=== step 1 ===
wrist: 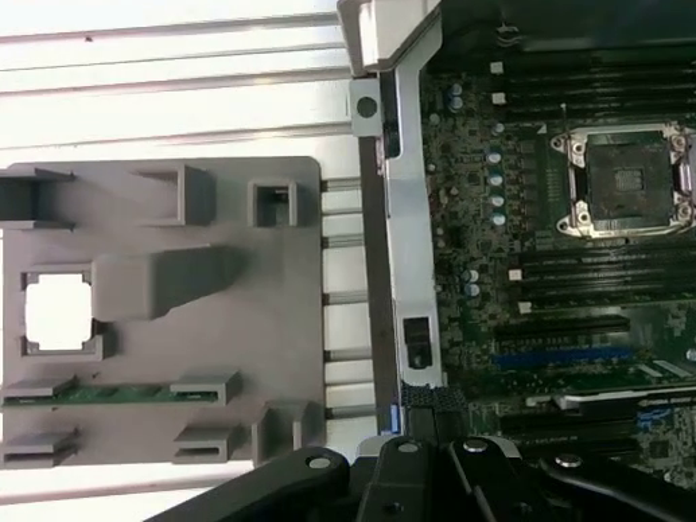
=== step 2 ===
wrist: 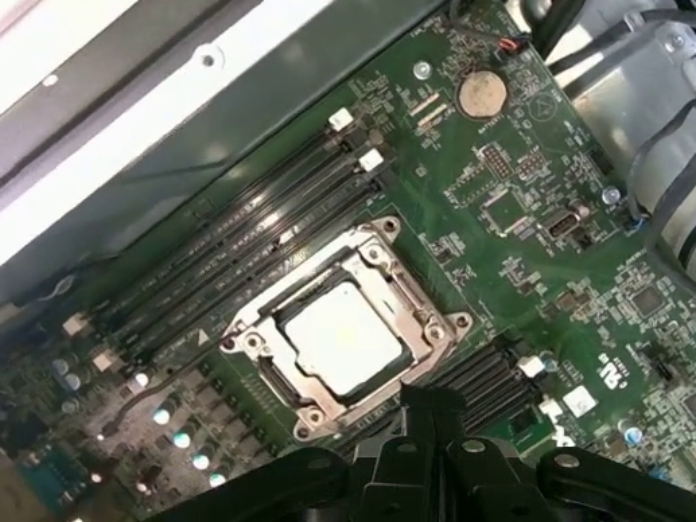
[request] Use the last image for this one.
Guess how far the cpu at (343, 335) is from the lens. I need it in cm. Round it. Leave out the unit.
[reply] 24
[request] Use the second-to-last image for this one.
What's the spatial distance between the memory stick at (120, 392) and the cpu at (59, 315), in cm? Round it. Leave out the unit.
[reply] 6
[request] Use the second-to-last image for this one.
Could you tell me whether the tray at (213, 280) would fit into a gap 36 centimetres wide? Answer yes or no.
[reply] Yes.
